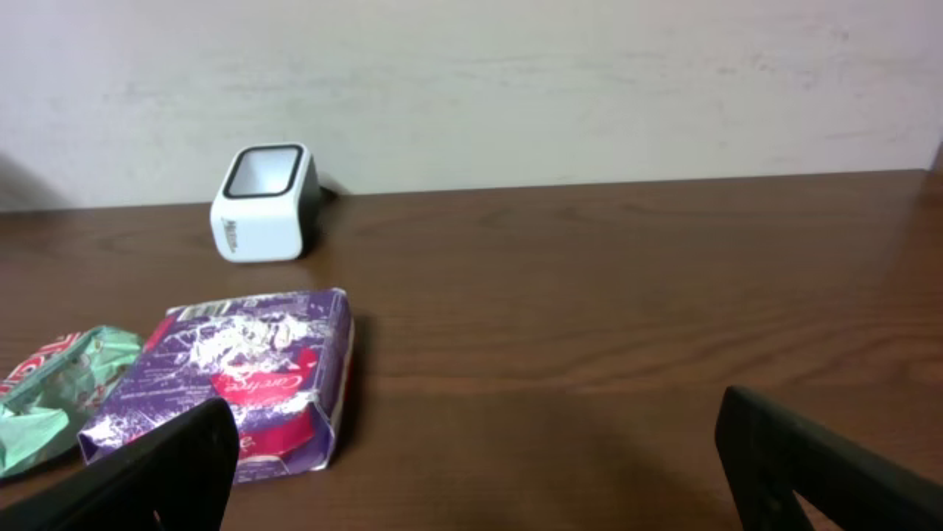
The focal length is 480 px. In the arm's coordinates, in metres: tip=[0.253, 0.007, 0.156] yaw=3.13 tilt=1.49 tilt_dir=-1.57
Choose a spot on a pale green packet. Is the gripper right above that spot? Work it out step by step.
Pale green packet: at (53, 398)
Going straight down, the gripper lands: below the image
Error right in the image ≈ -0.257 m
Error up in the image ≈ 0.138 m
Image right, in the arm's axes = (cos(yaw), sin(yaw)) = (cos(3.13), sin(3.13)) = (-1.000, 0.012)
Image up, in the arm's axes = (-sin(yaw), cos(yaw)) = (-0.012, -1.000)
Move = error right * image right + error up * image up = -0.257 * (-1.000, 0.012) + 0.138 * (-0.012, -1.000) = (0.255, -0.141) m
Target = tip + move = (0.253, 0.007) + (0.255, -0.141) = (0.508, -0.134) m
Length of the move = sqrt(0.255^2 + (-0.141)^2) = 0.291 m
Lined up (within 0.02 m)? 0.291 >= 0.02, so no
